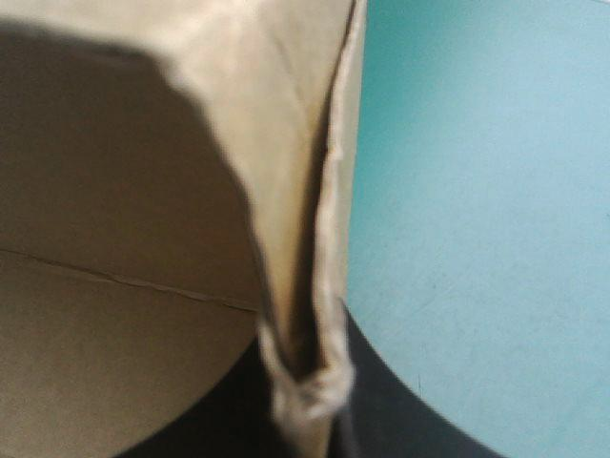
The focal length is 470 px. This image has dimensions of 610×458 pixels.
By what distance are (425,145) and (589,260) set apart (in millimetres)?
118

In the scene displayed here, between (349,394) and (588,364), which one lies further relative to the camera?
(588,364)

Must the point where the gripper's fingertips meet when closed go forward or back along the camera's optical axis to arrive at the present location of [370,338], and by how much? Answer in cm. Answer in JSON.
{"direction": "forward", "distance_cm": 13.2}

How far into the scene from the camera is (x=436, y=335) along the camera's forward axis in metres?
0.253

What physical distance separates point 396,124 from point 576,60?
0.145 metres

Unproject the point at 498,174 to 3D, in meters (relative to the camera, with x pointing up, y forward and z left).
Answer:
(0.021, 0.304, -0.125)

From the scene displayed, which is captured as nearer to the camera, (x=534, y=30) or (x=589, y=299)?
(x=589, y=299)

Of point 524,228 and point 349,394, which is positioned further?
point 524,228

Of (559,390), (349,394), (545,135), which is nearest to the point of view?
(349,394)

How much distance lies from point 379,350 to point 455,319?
45mm

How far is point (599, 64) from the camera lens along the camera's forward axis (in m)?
0.346

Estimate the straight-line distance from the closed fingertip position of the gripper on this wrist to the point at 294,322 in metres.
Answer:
0.021

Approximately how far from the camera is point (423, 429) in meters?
0.067

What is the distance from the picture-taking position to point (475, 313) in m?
0.258

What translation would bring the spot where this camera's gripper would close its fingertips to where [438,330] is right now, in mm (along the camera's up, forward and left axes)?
(-34, 132, -71)

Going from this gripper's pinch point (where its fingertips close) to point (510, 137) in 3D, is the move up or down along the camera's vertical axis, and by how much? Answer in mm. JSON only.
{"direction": "up", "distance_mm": 78}

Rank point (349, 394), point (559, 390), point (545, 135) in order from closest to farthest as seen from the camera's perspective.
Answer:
point (349, 394), point (559, 390), point (545, 135)

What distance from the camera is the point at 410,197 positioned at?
29.9 centimetres

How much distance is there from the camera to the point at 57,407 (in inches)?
9.36

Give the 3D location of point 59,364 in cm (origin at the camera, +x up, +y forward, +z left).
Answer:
(-8.1, 24.5, 12.6)

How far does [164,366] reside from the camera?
24.2 cm

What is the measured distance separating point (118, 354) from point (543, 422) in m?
0.213

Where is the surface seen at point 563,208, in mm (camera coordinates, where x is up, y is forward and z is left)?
(-1, 288, -157)

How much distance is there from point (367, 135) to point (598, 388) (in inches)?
7.72

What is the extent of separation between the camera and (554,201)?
0.953ft

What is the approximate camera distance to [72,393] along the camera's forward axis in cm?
24.0
